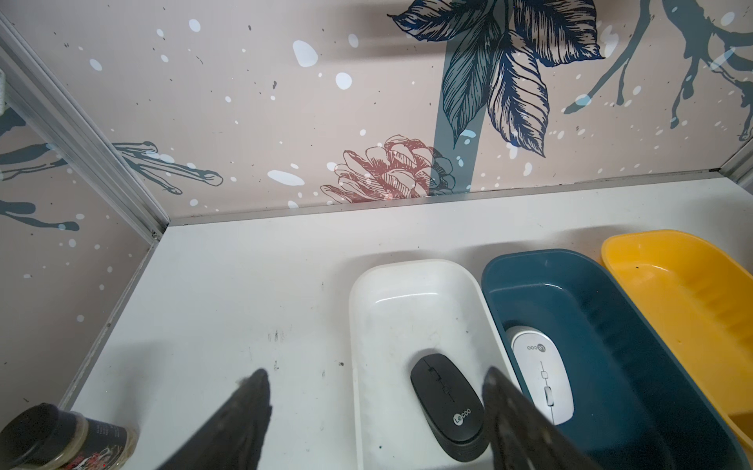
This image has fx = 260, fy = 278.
<question>To get my fingers lined up with the black mouse, which way and how far do I move sideways, in inches?</question>
<answer>3.2 to the right</answer>
<question>To get my fingers lined up with the white tray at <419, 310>, which way and how far do I move sideways, in inches?</question>
<answer>2.5 to the right</answer>
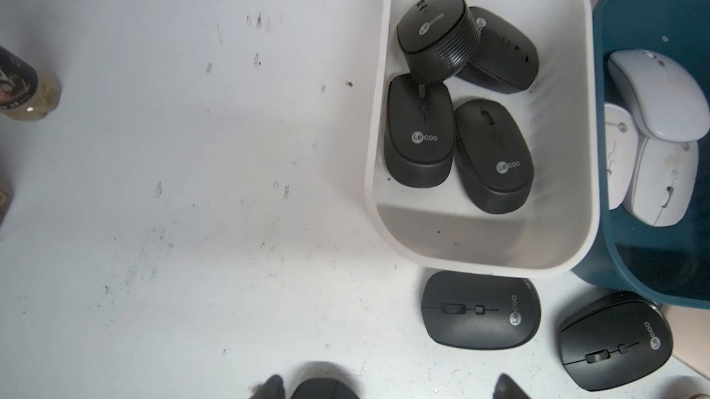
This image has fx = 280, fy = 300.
<question>To get my fingers lined up with the black mouse at <481, 312>, which way and how far do I move sideways, in inches?</question>
<answer>2.8 to the right</answer>
<question>To get my fingers lined up with the white plastic tub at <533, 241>, which way and how far do I move sideways, in inches?</question>
<answer>4.9 to the right</answer>
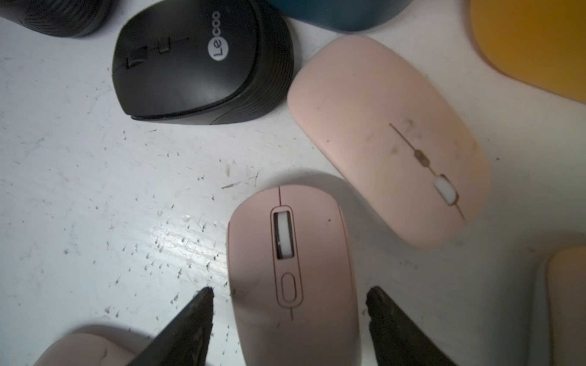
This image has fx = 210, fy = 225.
<question>To get my fingers lined up with the black mouse at <202, 62>, which way and how far do I move sideways, in inches?</question>
<answer>1.6 to the left</answer>
